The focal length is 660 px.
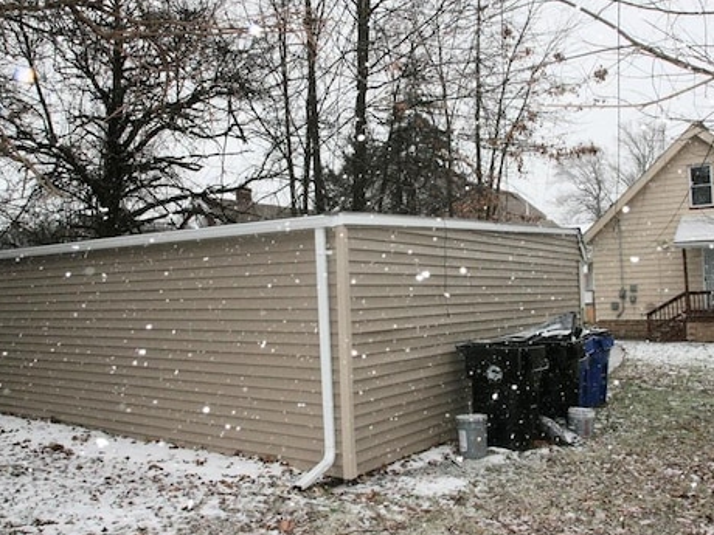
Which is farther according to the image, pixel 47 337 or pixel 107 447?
pixel 47 337

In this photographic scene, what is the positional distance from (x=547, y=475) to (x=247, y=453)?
3.41 meters

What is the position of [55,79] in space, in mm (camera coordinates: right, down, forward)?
(-5626, -3515, 12825)

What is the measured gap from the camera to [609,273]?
19.7 meters

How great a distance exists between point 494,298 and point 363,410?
323cm

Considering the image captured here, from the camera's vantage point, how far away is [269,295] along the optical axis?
7.62 metres

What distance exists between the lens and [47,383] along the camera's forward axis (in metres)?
10.7

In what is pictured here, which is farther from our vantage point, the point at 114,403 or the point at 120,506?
the point at 114,403

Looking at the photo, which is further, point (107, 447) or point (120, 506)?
point (107, 447)

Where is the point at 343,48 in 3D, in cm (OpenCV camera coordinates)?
(-26, -448, 1357)

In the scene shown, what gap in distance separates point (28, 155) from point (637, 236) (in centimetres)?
1581

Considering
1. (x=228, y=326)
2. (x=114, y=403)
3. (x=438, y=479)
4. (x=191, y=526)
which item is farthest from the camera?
(x=114, y=403)

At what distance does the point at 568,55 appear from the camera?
244cm

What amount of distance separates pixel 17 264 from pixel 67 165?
8.87 ft

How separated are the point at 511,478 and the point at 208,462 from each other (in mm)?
3447

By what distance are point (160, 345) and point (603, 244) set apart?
1505 cm

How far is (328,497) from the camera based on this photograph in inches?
250

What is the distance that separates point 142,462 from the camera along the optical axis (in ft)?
25.9

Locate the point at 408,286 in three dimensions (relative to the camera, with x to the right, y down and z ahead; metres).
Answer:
(0.62, 0.22, 7.75)

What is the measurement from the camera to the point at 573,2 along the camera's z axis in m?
2.19

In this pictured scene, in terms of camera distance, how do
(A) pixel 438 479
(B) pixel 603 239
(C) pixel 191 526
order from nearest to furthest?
(C) pixel 191 526
(A) pixel 438 479
(B) pixel 603 239

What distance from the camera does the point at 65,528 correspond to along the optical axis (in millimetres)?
5816

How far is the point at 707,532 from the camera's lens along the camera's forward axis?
5.03m
